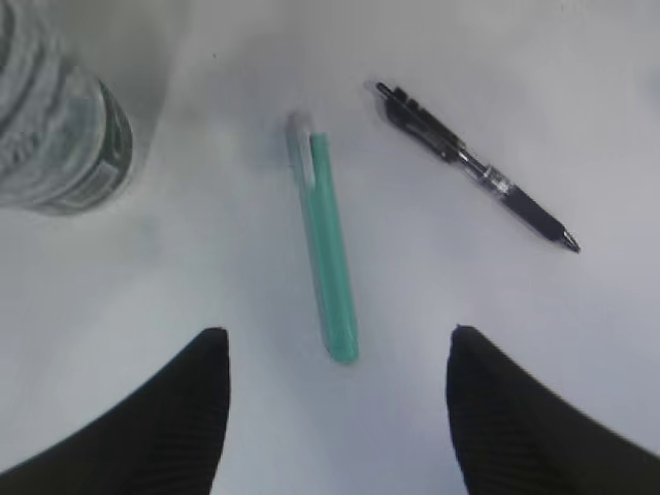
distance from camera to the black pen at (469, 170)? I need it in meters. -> 0.280
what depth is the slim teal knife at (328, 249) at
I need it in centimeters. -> 25.6
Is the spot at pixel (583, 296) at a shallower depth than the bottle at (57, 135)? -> nope
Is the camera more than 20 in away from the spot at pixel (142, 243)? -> nope
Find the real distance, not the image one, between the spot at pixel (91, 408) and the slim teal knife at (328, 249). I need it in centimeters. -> 13.4
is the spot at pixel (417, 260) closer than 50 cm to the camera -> yep
